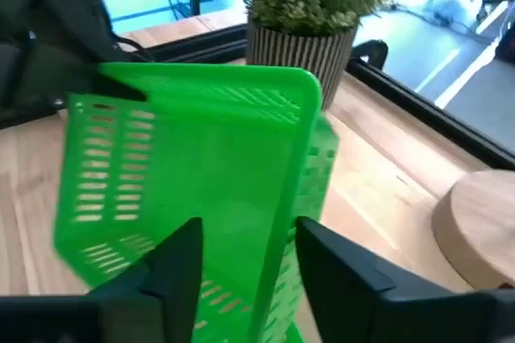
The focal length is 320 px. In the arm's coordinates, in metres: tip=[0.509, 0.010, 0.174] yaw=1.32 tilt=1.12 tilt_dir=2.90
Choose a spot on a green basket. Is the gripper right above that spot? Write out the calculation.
Green basket: pixel (202, 152)
Going straight down, the gripper lands at: (244, 315)
Error right in the image ~ -0.023 m
Error up in the image ~ 0.081 m
Image right, in the arm's axes = (cos(yaw), sin(yaw)) = (cos(1.32), sin(1.32)) = (0.248, 0.969)
Image up, in the arm's axes = (-sin(yaw), cos(yaw)) = (-0.969, 0.248)
Move = error right * image right + error up * image up = -0.023 * (0.248, 0.969) + 0.081 * (-0.969, 0.248) = (-0.084, -0.002) m
New position = tip + move = (0.509, 0.010) + (-0.084, -0.002) = (0.425, 0.008) m
Distance to move = sqrt((-0.084)**2 + (-0.002)**2) = 0.084 m
Lined up (within 0.02 m)? 0.084 >= 0.02, so no
